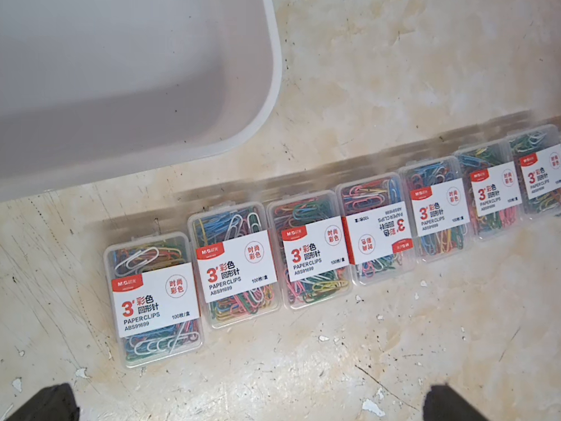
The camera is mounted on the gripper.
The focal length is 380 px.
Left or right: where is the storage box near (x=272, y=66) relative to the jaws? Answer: Right.
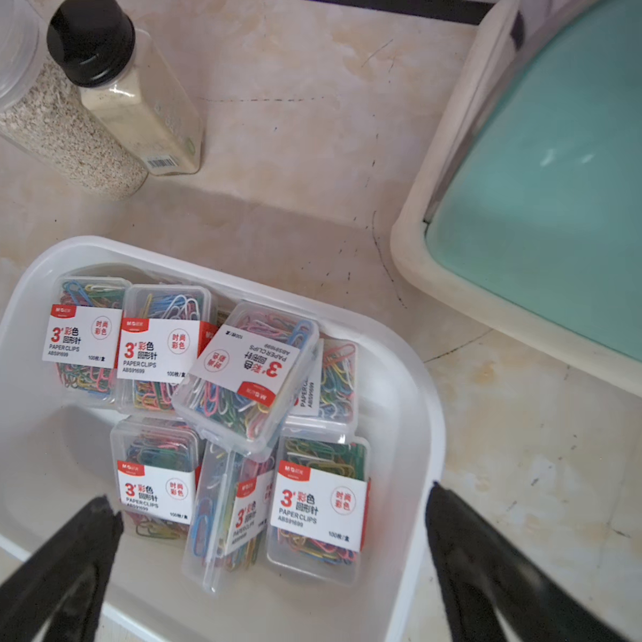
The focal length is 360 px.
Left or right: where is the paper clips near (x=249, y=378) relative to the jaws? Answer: Left.
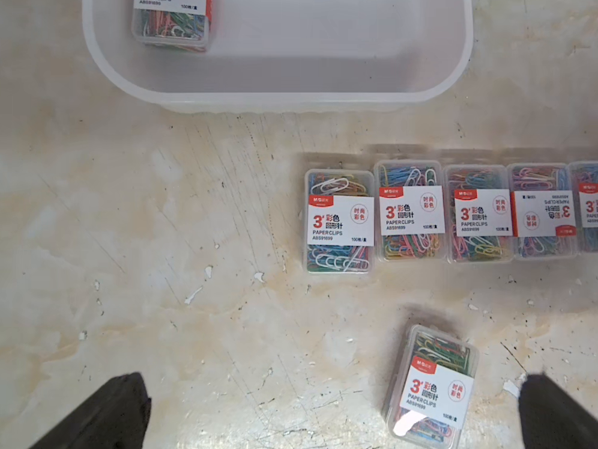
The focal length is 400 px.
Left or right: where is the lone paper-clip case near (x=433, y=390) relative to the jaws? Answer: Right.
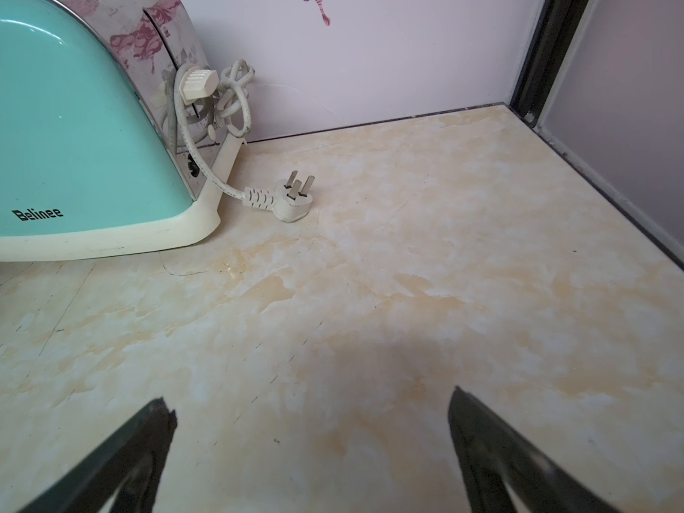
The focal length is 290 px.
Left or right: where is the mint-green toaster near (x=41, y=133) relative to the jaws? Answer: Left.
